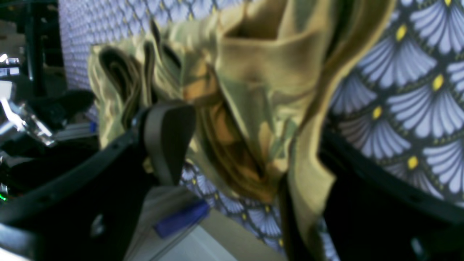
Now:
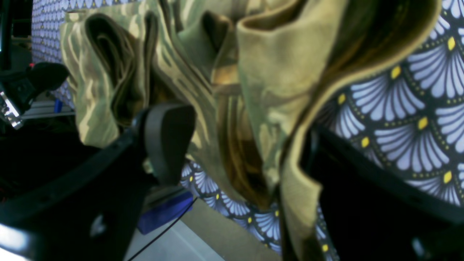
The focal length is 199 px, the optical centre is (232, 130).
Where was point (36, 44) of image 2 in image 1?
[70, 73]
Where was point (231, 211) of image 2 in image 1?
[228, 209]
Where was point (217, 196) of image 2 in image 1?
[216, 196]
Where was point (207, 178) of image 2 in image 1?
[207, 180]
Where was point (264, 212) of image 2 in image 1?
[255, 209]
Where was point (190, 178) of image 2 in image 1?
[194, 181]
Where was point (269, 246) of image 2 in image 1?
[263, 242]
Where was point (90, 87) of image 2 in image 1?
[108, 107]
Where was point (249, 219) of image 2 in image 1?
[244, 216]
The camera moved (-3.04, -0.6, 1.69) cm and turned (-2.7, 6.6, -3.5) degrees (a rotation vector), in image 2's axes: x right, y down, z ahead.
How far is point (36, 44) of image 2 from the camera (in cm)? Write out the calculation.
Match in image 1: (70, 73)
Lens distortion: small
With the camera's turn undone = (70, 73) rotated by (2.7, -6.6, 3.5) degrees = (29, 44)
Parallax in x = 29 − 36 = -7 px, too small to triangulate
Depth by eye ≈ 55.1 cm
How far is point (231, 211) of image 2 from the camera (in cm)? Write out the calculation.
Match in image 1: (228, 209)
Lens distortion: small
With the camera's turn undone = (228, 209) rotated by (2.7, -6.6, 3.5) degrees = (201, 198)
Parallax in x = 201 − 231 = -30 px
Pixels from centre = 201 − 232 = -31 px
Depth = (focal length × move right − pixels from centre × move ahead) / parallax = (199 × (-3.04) − (-31) × 1.69) / (-30) = (-604.96 − (-52.39)) / (-30) = -552.57 / (-30) = 18.4 cm
